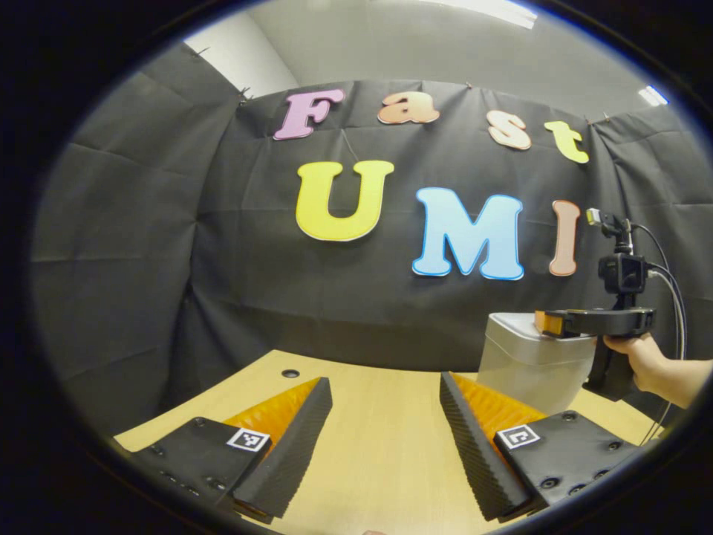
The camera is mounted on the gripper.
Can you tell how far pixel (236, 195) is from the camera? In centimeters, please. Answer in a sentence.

The range from the camera to pixel (236, 195) is 82.1 centimeters.

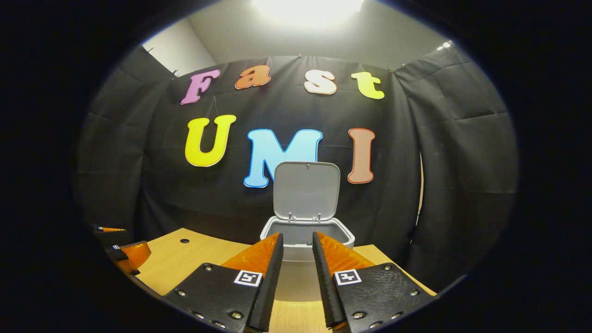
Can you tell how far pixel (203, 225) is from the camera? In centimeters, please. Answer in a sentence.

The range from the camera to pixel (203, 225) is 62.0 centimeters.

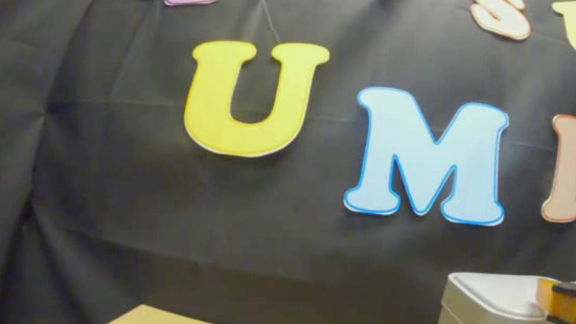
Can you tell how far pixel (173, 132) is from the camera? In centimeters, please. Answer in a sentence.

The range from the camera to pixel (173, 132) is 79.2 centimeters.

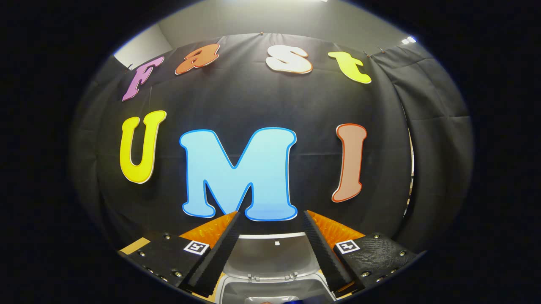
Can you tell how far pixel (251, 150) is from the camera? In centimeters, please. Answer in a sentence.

The range from the camera to pixel (251, 150) is 33.5 centimeters.

